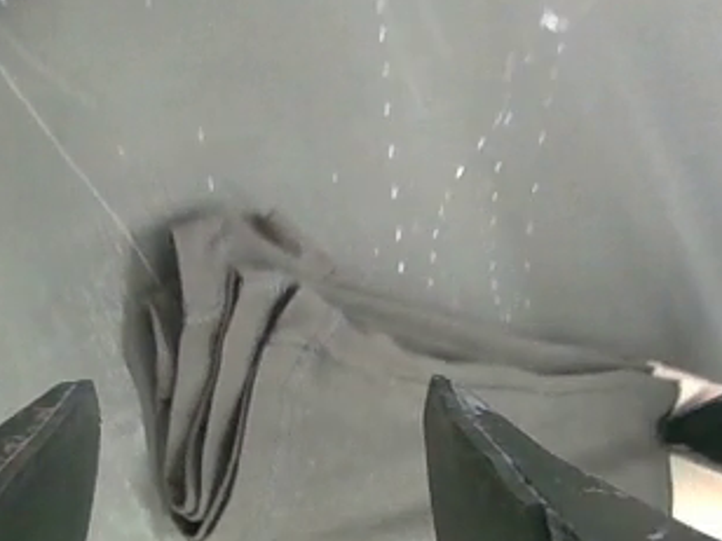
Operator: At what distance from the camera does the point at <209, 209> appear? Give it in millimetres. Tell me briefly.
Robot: Roughly 300 mm.
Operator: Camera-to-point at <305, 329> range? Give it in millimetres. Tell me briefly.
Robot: 301 mm, roughly.
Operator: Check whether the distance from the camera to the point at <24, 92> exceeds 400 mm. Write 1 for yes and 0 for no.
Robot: 0
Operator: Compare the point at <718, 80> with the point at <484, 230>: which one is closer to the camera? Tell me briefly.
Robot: It's the point at <484, 230>.
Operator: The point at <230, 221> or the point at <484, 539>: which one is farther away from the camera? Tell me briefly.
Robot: My answer is the point at <230, 221>.
